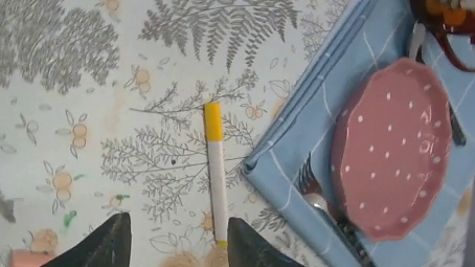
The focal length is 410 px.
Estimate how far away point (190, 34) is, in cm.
31.5
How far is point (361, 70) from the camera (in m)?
0.414
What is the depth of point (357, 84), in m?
0.414
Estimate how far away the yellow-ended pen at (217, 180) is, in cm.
35.3
